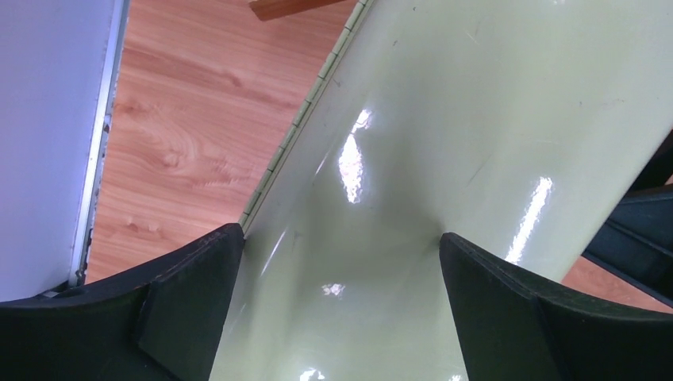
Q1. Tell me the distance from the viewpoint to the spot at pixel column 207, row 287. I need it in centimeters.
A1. The spot at pixel column 207, row 287 sits about 11.2 cm away.

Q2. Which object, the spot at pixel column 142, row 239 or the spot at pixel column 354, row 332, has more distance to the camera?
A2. The spot at pixel column 142, row 239, by depth.

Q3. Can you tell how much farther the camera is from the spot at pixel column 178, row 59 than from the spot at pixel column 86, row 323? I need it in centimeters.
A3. Close to 26.7 cm.

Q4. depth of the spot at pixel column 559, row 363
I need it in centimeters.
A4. Around 6.7 cm.

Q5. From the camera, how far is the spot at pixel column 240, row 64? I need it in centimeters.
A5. It's roughly 32.5 cm from the lens.

